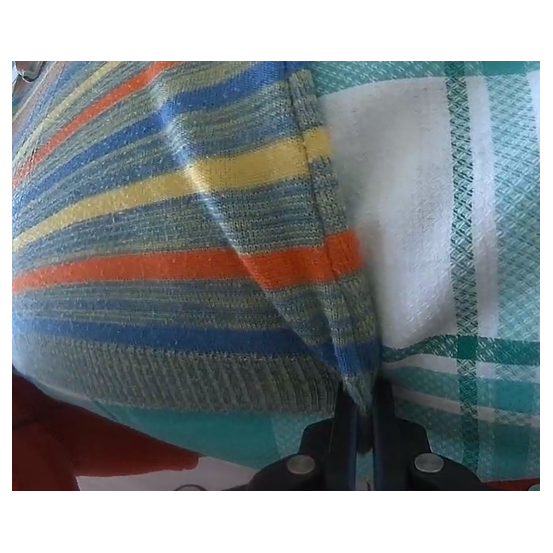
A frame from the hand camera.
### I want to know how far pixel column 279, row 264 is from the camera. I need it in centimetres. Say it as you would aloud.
Ten centimetres

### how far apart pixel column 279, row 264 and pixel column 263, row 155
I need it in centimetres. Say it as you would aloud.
Three centimetres

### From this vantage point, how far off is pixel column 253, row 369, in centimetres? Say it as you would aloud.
Eleven centimetres

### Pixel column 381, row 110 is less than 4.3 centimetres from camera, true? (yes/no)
No

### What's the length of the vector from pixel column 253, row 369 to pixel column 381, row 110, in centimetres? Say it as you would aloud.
Eight centimetres

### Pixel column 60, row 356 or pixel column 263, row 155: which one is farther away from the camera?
Pixel column 60, row 356

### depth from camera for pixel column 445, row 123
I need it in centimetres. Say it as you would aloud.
Seven centimetres

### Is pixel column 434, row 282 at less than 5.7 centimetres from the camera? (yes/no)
No

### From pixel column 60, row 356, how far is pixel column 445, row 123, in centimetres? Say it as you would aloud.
Eighteen centimetres

